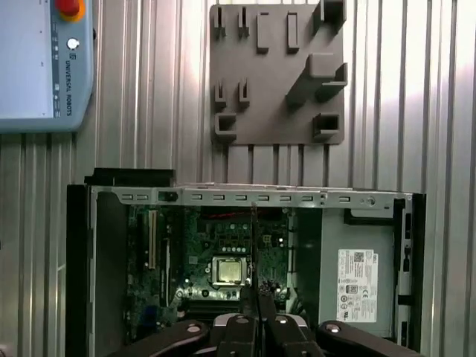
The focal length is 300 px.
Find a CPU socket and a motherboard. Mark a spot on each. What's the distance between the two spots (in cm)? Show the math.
CPU socket: pixel (228, 269), depth ≈ 44.5 cm
Motherboard: pixel (190, 267), depth ≈ 45.0 cm
Offset in the image plane ≈ 5.8 cm
Depth offset = 45.0 - 44.5 = 0.5 cm
Total distance = √(offset in the image plane² + depth offset²) = √(5.8² + 0.5²) = 5.8 cm
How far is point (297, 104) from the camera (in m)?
0.455
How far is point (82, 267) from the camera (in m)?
0.290
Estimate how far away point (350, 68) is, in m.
0.465
